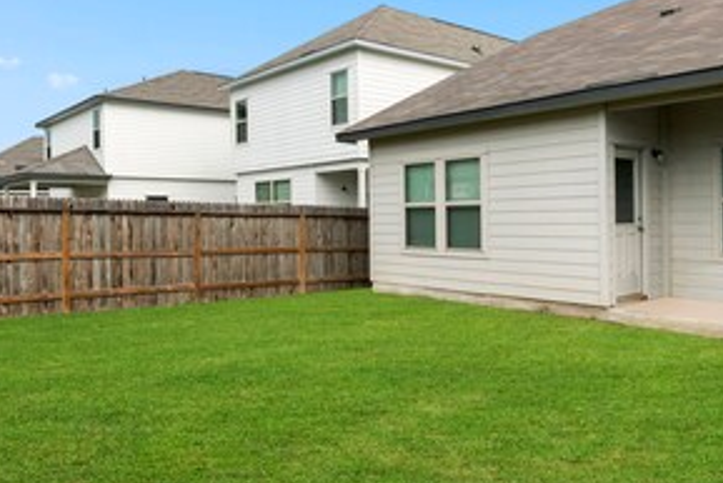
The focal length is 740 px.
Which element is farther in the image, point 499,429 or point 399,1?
point 399,1

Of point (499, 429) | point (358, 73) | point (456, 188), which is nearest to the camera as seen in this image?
point (499, 429)

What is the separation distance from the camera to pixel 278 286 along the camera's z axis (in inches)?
567

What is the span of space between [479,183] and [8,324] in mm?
6936

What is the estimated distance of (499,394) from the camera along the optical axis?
18.8ft

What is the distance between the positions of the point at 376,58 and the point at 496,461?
15.5 meters

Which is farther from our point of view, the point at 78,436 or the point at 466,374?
the point at 466,374

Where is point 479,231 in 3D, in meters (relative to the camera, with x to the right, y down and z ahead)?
(1.85, -0.16, 11.32)

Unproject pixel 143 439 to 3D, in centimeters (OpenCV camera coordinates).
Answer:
(-133, 123, 496)

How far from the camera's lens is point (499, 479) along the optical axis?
3923mm

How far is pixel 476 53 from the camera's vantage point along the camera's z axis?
20527 mm

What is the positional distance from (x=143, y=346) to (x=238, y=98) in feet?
51.3

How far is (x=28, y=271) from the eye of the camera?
12207 mm

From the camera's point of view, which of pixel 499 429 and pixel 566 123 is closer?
pixel 499 429

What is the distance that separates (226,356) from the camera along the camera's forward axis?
7744 millimetres

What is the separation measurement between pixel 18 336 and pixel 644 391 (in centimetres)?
762

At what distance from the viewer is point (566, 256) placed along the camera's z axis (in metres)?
9.65

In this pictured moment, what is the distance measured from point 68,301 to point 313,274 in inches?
171

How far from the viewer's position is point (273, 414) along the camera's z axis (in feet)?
17.7

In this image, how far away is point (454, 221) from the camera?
1182 centimetres

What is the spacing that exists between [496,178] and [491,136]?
2.16 feet

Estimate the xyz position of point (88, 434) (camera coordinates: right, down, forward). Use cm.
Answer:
(-172, 123, 513)

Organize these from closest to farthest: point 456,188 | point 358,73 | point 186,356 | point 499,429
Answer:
point 499,429 < point 186,356 < point 456,188 < point 358,73
